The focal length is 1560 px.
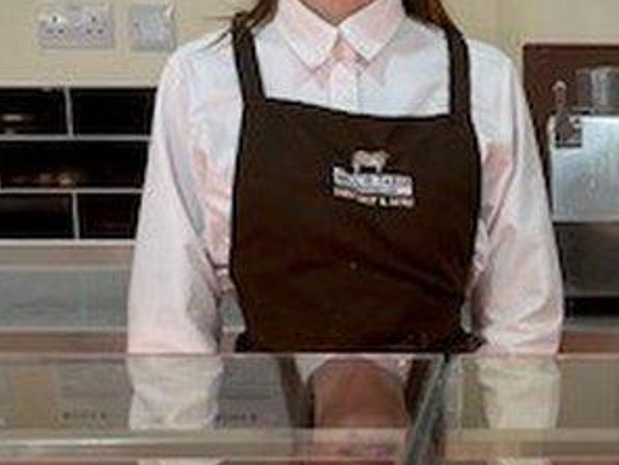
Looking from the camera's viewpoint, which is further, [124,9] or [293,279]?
[124,9]

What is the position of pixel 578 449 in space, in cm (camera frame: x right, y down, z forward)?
(22, 18, 127)

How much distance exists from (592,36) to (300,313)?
4.94 ft

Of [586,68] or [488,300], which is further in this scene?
[586,68]

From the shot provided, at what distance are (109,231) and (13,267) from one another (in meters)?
0.24

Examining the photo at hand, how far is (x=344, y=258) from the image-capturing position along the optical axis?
2.20m

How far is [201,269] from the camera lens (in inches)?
86.2

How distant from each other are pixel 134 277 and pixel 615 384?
0.92 metres

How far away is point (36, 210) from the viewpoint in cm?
393

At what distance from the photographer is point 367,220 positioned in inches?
85.4

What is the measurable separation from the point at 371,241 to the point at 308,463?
0.95 meters

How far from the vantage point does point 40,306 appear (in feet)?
11.8

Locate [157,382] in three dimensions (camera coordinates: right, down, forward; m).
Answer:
(-0.14, 0.14, 1.51)

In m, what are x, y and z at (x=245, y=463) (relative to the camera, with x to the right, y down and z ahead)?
(-0.05, 0.18, 1.27)

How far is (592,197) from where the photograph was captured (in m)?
3.17

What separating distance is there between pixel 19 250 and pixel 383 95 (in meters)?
1.94

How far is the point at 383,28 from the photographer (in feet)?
7.12

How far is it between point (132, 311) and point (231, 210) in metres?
0.19

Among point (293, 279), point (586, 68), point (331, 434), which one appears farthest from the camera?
point (586, 68)

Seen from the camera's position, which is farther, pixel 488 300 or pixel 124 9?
pixel 124 9

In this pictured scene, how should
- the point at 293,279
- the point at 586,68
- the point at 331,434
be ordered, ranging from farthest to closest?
1. the point at 586,68
2. the point at 293,279
3. the point at 331,434

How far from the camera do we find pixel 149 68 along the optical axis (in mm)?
3862

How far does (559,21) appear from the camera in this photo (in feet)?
11.3
